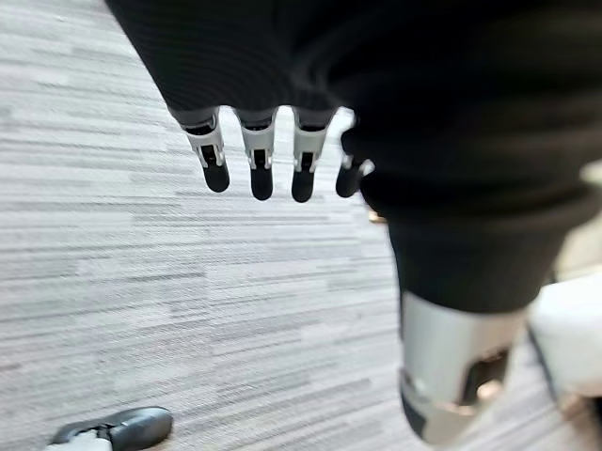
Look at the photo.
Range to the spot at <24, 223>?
Looks like 509 mm.
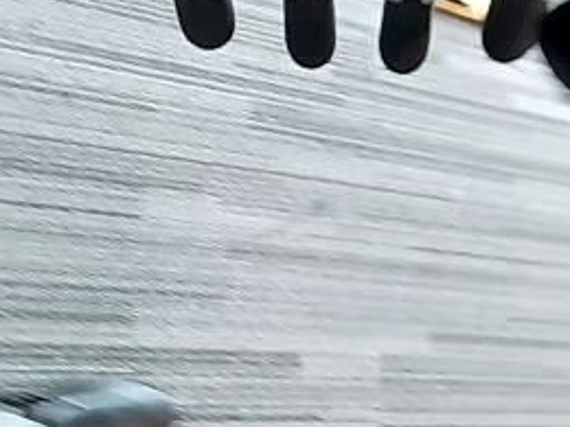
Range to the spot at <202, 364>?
Looks like 610 mm.
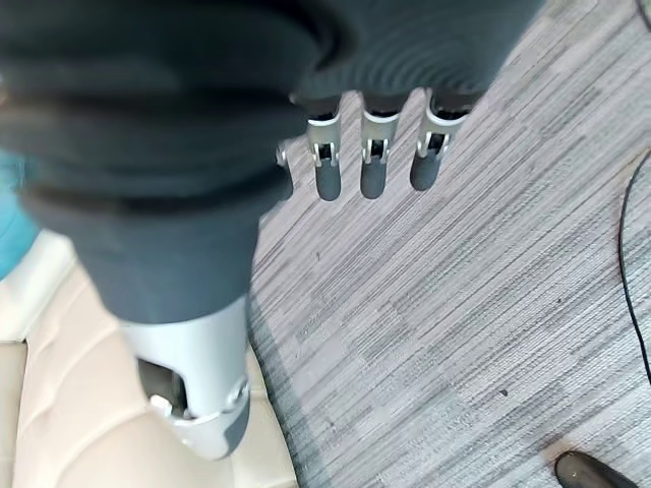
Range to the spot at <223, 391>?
Looks like 145 mm.
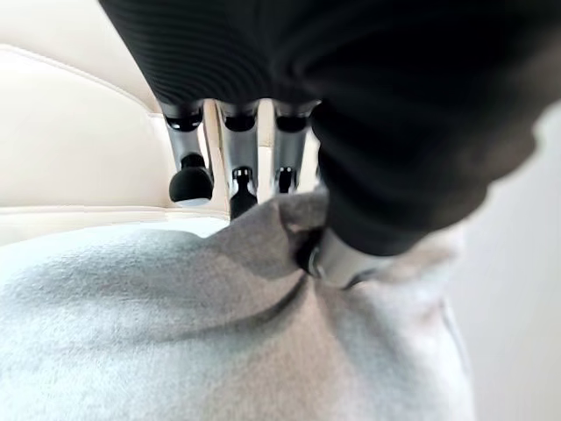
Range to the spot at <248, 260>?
Looks like 104 mm.
